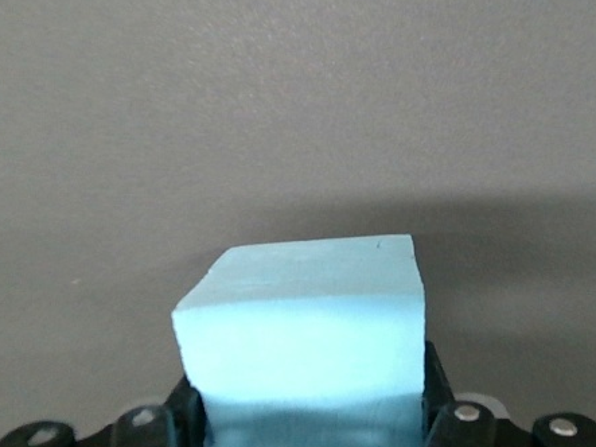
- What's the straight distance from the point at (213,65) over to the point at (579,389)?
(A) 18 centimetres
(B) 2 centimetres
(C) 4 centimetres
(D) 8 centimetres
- A
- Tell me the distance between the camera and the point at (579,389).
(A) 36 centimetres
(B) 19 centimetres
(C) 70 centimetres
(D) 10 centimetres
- B
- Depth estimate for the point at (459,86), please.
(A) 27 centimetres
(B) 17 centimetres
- B
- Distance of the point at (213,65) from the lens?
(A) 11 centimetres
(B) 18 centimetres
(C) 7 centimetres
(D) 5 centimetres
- B
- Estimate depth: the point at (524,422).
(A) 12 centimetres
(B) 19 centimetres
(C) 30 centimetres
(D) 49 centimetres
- B
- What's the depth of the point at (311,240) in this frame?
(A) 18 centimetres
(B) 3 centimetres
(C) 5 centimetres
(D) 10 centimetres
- A
